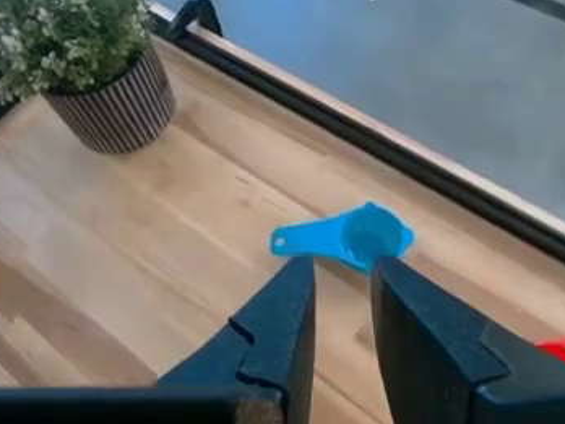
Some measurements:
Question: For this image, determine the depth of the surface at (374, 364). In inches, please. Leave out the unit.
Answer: 19.6

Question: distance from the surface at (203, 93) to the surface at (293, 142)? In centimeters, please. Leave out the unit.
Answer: 13.8

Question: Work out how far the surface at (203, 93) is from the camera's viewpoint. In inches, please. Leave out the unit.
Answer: 26.0

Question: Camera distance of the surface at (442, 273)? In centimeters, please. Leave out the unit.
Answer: 52.9

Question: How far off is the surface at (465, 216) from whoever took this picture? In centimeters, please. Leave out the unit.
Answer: 55.3

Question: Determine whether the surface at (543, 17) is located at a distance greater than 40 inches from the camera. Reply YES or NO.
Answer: YES.

